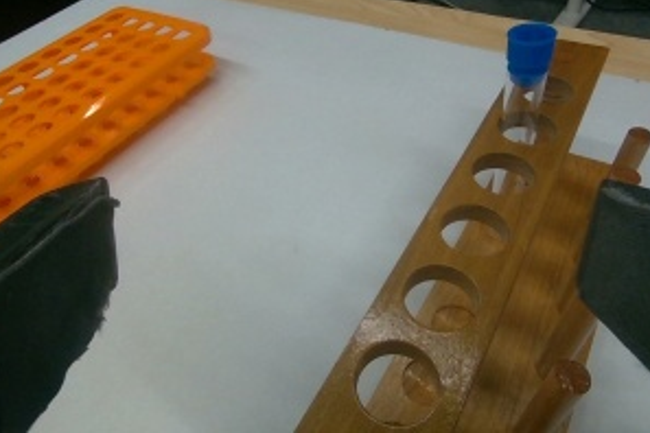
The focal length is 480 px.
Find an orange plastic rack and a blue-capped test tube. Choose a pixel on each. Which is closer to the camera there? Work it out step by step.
Orange plastic rack: pixel (18, 136), depth ≈ 31.1 cm
Blue-capped test tube: pixel (530, 36), depth ≈ 16.8 cm
Depths: 16.8 < 31.1
Closer: blue-capped test tube
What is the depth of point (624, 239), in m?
0.075
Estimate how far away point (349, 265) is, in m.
0.258
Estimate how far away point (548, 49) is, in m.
0.166
